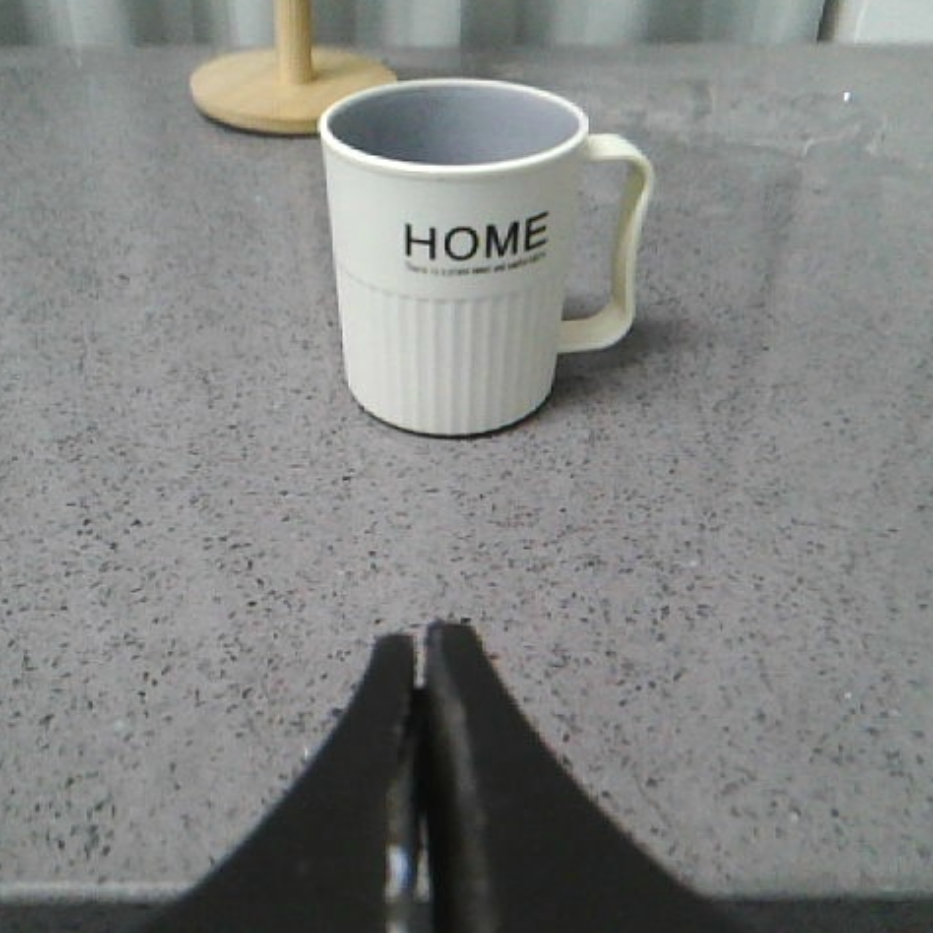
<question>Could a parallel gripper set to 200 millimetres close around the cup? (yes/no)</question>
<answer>yes</answer>
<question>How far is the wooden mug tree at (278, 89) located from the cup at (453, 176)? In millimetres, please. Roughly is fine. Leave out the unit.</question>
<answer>353</answer>
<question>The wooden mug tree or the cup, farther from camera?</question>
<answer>wooden mug tree</answer>
